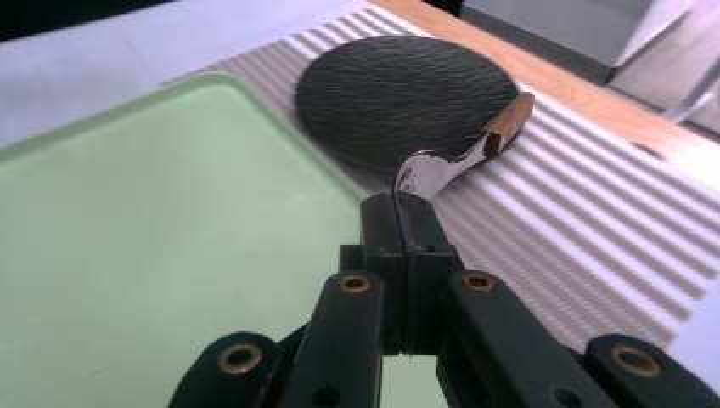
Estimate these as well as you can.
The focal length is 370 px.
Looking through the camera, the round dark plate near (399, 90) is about 14.2 inches away.
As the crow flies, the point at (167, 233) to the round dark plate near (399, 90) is 9.5 inches.
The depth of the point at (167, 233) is 10.1 inches.
